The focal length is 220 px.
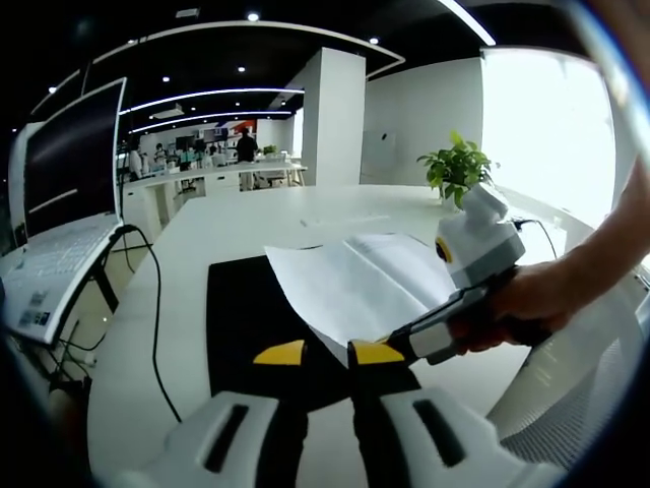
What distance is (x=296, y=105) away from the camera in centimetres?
574.9

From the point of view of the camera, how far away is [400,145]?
304.0 cm

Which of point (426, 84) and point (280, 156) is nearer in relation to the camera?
point (426, 84)

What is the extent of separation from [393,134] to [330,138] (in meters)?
1.094

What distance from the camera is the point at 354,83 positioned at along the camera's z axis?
8.204ft

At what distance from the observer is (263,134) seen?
6.128 meters

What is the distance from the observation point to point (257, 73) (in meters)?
3.475

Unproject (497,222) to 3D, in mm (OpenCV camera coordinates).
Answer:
(127, -16, 123)

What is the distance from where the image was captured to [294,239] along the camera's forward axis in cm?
51.0

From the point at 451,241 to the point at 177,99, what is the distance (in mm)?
5757

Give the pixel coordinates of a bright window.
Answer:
(538, 122)

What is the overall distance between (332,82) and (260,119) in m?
4.501

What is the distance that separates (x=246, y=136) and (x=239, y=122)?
252.6 cm

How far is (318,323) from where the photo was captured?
10.41 inches

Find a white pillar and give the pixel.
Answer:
(333, 117)

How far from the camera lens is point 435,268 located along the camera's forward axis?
383mm

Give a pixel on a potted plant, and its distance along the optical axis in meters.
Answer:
[455, 168], 0.783 meters

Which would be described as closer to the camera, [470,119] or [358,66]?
[470,119]

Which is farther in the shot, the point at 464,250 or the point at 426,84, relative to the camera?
the point at 426,84

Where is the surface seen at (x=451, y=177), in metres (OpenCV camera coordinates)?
(0.549, -0.296, 0.804)
